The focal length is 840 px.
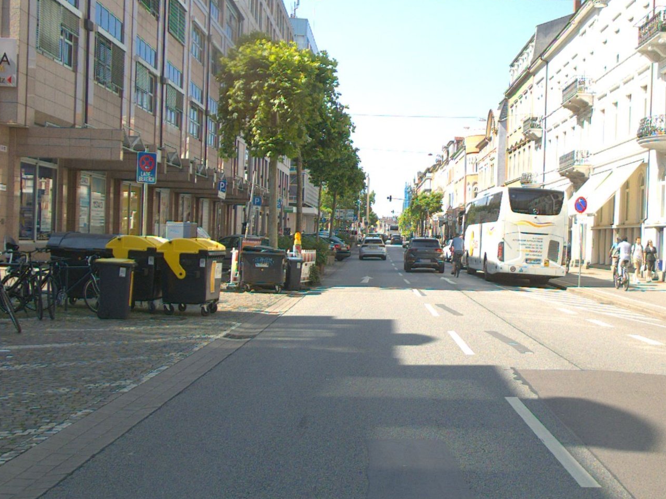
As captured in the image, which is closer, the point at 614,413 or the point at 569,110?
the point at 614,413

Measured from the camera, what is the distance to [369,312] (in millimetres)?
17516

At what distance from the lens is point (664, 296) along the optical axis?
24357 millimetres

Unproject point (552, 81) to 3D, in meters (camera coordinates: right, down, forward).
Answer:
(15.60, -11.38, 58.90)

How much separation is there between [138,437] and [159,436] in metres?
0.15

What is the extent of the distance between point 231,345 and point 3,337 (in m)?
3.20

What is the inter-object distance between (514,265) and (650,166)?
11.1m

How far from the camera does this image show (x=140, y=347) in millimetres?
11946

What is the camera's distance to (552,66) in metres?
59.3

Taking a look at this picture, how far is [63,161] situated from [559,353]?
24161 mm

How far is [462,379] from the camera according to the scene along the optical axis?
9084 mm

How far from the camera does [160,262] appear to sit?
16987 millimetres

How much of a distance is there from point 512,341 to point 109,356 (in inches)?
222

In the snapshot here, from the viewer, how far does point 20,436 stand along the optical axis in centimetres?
645

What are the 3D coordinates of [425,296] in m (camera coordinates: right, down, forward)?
(2.43, 1.18, 21.91)

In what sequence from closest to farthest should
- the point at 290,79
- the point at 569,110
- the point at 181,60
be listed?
1. the point at 290,79
2. the point at 181,60
3. the point at 569,110

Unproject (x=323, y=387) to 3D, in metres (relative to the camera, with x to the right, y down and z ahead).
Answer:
(-0.10, 1.36, 8.74)

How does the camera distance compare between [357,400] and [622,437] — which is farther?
[357,400]

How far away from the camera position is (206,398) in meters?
8.02

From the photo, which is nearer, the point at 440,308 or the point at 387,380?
the point at 387,380

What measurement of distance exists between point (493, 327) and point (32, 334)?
7422 mm

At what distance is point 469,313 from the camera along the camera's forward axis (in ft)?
56.0

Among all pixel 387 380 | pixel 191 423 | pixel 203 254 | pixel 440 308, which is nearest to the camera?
pixel 191 423
